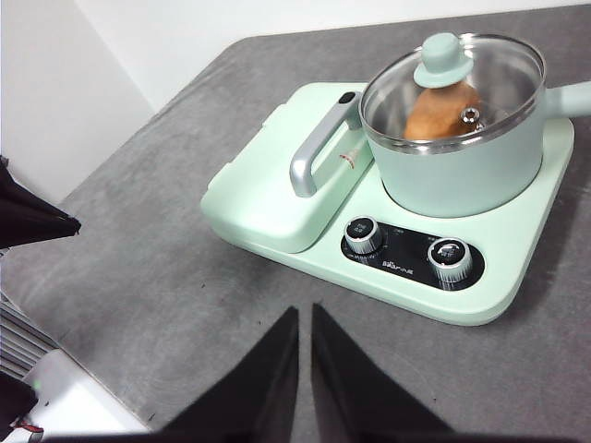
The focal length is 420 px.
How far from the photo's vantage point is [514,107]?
0.341 meters

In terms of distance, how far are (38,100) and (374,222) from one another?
1.354 metres

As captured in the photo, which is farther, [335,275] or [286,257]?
[286,257]

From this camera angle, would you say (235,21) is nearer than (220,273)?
No

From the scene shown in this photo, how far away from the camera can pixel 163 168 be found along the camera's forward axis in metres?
0.778

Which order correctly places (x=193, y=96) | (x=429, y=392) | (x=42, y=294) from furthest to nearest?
(x=193, y=96) > (x=42, y=294) > (x=429, y=392)

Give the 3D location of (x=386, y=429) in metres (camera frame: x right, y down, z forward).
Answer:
(0.013, 0.033, 0.066)

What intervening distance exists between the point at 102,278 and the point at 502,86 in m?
0.577

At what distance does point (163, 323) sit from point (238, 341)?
0.119 meters

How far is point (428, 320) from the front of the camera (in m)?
0.390

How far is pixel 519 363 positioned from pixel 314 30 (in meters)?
0.817

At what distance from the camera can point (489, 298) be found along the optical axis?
0.325 meters

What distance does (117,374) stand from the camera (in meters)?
0.491

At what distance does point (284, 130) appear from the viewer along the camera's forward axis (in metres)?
0.535

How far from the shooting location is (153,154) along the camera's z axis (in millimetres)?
829

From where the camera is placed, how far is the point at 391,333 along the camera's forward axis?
395 millimetres

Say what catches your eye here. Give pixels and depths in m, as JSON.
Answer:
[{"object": "tan-brown potato", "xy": [439, 111], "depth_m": 0.363}, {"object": "steamer", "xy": [462, 170], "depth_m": 0.343}]

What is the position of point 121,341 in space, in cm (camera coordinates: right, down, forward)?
(-22.7, 15.3, 52.4)
